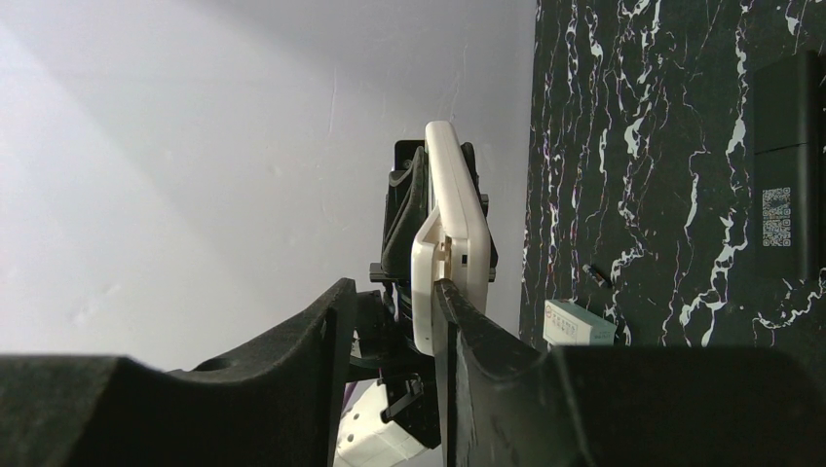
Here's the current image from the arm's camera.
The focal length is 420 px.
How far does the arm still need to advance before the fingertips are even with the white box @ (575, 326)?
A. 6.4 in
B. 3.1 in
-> A
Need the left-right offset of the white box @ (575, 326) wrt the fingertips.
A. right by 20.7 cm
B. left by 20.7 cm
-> A
